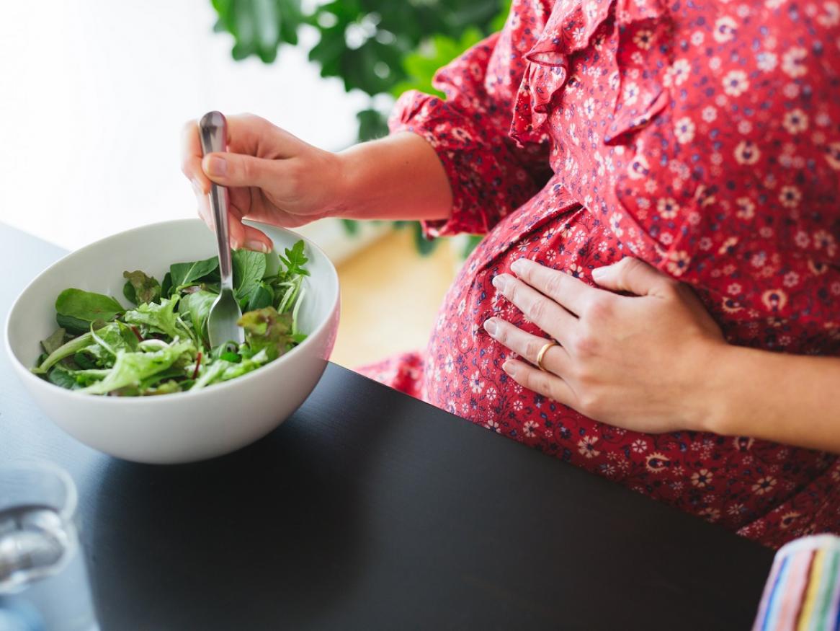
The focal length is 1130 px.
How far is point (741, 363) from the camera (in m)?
0.772
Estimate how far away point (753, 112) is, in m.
0.732
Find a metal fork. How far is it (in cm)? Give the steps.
Pixel: (218, 208)
Opposite edges: (213, 112), (227, 341)
Apparent size = √((227 - 213)² + (341 - 112)²) = 229 px
True size ≈ 16.5 cm
Depth = focal length × true size / apparent size = 1130 × 16.5 / 229 = 81.4 cm
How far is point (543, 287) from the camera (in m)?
0.860
